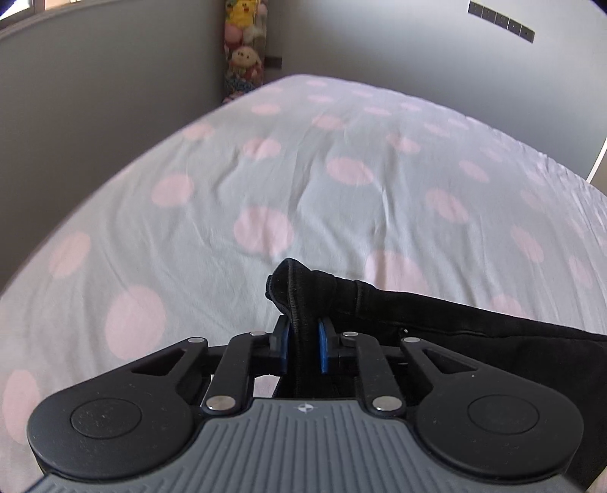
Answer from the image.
[request] The point at (338, 192) is how far from the camera?
(A) 23.8cm
(B) 79.2cm
(C) 53.0cm
(D) 35.5cm
[reply] D
[request] Compared with the point at (103, 113), is the bed at (342, 159) farther from the camera?
(A) Yes
(B) No
[reply] B
[request] Estimate the camera's range to the point at (373, 219).
(A) 32.4cm
(B) 14.5cm
(C) 21.7cm
(D) 9.7cm
[reply] A
[request] Please tell me the depth of the point at (461, 123) as seen from the camera.
(A) 74.3cm
(B) 34.8cm
[reply] A
[request] Checking: how far is the bed at (342, 159) from the point at (373, 219)?
(A) 9.1cm
(B) 14.4cm
[reply] B
